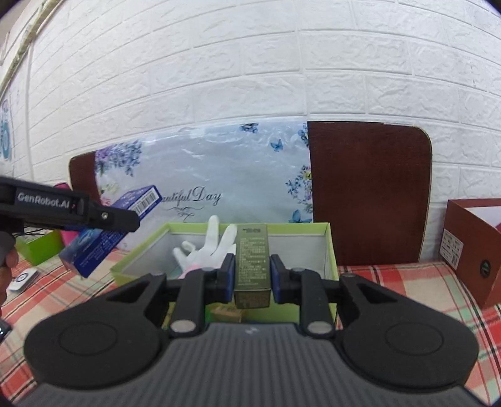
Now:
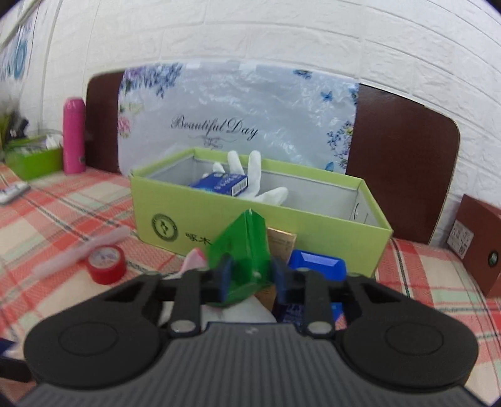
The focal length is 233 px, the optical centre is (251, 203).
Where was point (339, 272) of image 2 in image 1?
hidden
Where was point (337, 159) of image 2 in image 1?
[301, 206]
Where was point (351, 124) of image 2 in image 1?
[307, 167]
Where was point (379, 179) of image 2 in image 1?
[350, 214]
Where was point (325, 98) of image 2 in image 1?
[275, 148]
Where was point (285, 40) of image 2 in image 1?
[227, 94]
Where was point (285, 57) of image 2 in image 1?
[231, 112]
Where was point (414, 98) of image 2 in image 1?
[372, 117]
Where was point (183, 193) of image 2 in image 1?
hidden
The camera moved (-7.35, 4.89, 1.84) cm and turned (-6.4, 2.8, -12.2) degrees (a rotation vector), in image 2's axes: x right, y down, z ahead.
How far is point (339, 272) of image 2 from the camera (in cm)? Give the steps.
Same point in image 1: hidden, so can't triangulate
Depth by eye ~ 18.3 cm
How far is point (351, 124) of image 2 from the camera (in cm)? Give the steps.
Same point in image 1: (307, 167)
Lens distortion: too large to triangulate
Depth by eye ~ 33.5 cm
